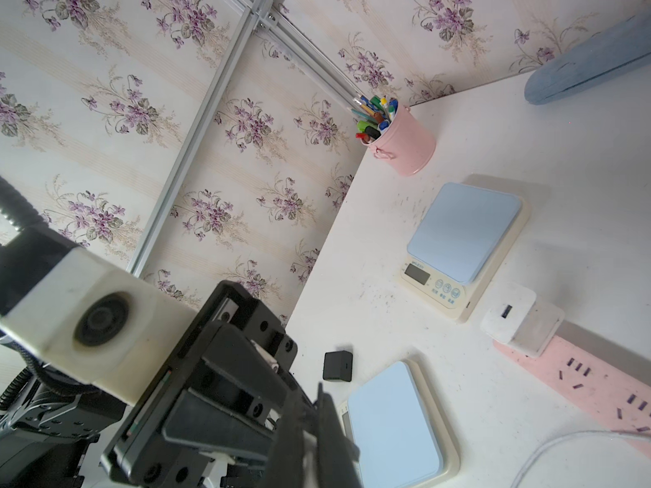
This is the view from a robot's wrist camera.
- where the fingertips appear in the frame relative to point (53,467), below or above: Above.
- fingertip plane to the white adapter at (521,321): 141 mm.
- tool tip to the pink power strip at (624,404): 295 mm.
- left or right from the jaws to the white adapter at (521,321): Right.
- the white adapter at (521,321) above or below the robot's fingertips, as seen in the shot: Above.
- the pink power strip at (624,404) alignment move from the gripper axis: 255 mm right, 119 mm down.
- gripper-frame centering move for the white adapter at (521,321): 193 mm right, 81 mm down.
